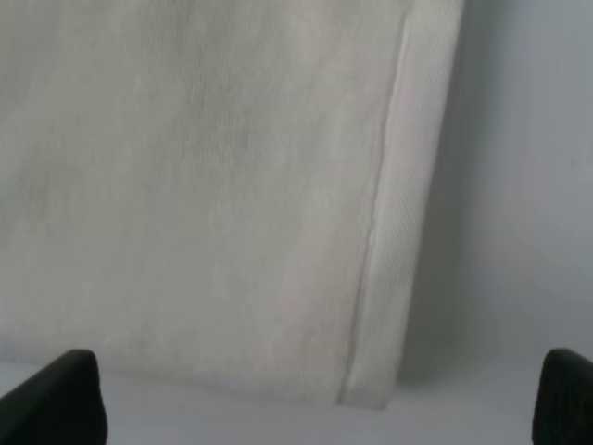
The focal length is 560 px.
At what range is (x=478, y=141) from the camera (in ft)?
0.69

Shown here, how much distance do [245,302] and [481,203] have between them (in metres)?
0.10

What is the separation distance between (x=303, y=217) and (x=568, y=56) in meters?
0.11

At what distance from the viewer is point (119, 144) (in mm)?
205

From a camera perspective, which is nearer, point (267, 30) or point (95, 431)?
point (95, 431)

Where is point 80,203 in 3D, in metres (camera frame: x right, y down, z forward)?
(-0.079, -0.009, 0.207)

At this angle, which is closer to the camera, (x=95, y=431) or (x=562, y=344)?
(x=95, y=431)

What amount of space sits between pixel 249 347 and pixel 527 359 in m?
0.11

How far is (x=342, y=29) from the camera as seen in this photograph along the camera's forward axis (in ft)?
0.66

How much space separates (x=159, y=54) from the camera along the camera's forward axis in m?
0.20

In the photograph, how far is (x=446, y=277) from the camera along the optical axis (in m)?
0.22

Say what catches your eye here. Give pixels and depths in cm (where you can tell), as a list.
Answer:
- towel [214,185]: 20.8 cm
- smoother woven band [398,233]

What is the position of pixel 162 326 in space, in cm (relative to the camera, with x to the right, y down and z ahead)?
(-5.1, 3.8, 21.4)

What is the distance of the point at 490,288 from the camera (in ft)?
0.71

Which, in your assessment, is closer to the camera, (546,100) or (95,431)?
(95,431)

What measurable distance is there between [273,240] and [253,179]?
0.080ft

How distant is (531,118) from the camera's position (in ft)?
0.68

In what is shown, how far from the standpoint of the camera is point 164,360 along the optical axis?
216mm
